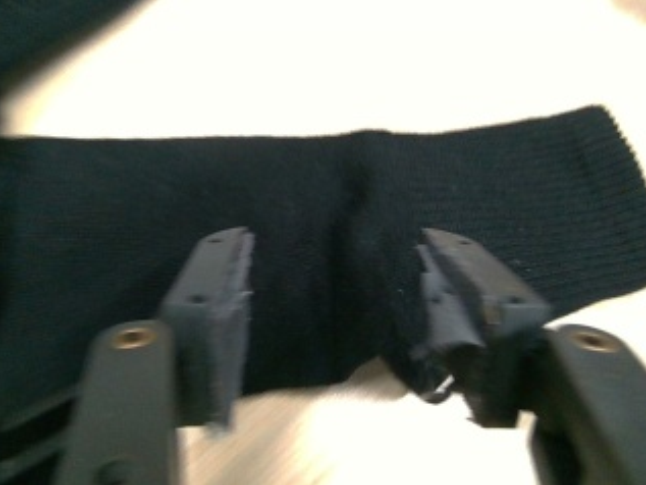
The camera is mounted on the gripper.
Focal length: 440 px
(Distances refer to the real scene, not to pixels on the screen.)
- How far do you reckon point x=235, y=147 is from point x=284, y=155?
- 0.7 in
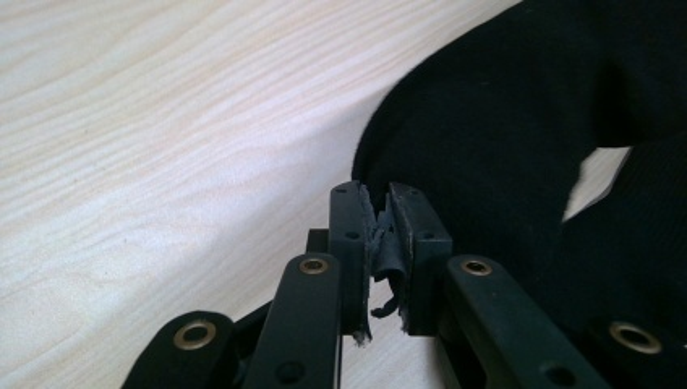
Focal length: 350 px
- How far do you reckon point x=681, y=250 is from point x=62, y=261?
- 12.5 in
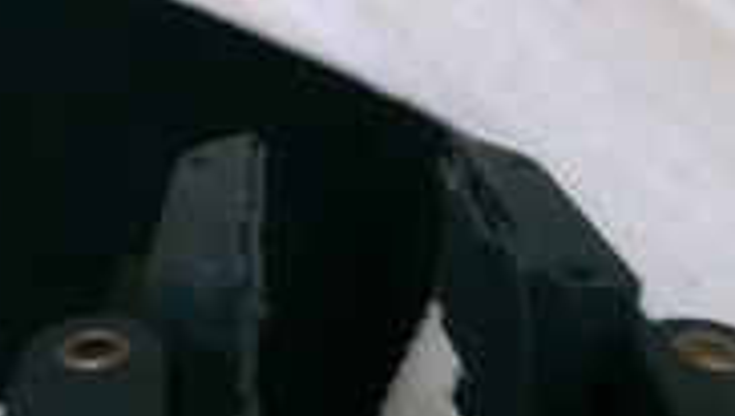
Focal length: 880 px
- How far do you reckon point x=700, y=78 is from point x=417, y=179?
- 2.1 in
